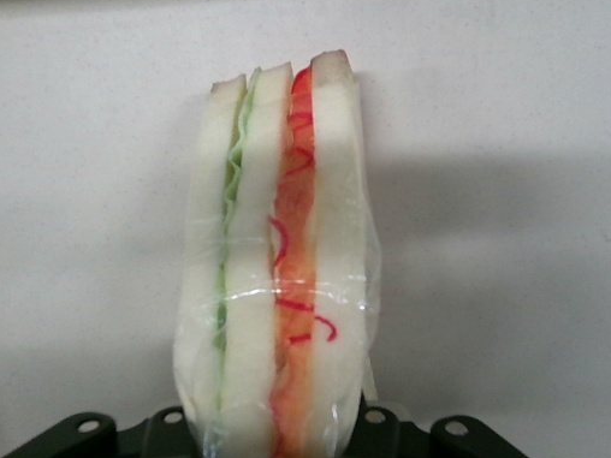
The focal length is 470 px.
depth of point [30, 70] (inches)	6.8
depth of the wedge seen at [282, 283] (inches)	4.3
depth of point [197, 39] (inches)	6.7
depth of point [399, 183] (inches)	7.0
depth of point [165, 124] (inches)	6.9
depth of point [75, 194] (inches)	7.2
